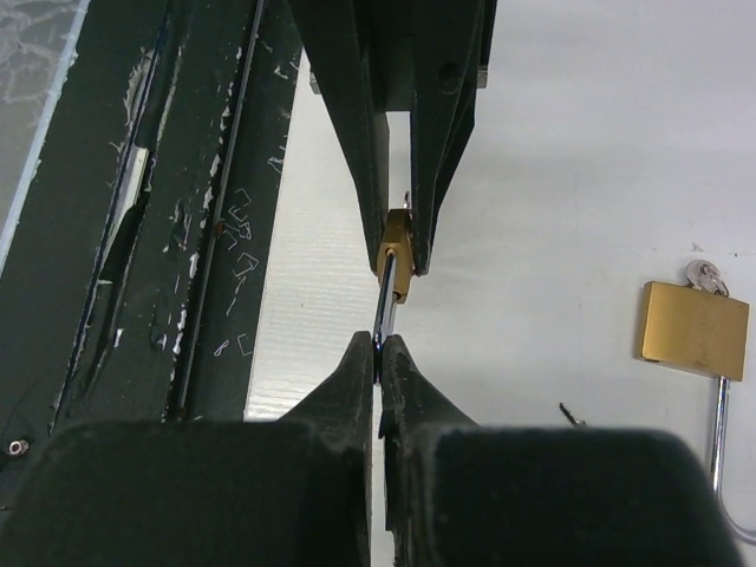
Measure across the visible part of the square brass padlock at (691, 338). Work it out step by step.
Actual size ≈ 4.6 cm
Endpoints: (685, 369), (702, 291)
Size in pixels = √((702 − 685)² + (369 − 291)²) = 80 px
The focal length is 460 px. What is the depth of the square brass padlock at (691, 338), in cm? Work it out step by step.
Depth = focal length × actual size / size in pixels = 460 × 4.6 / 80 = 26.4 cm
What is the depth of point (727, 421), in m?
0.255
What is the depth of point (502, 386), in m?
0.263
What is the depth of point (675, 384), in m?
0.262
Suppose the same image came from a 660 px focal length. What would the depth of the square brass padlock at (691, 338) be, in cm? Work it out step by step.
Depth = focal length × actual size / size in pixels = 660 × 4.6 / 80 = 37.9 cm
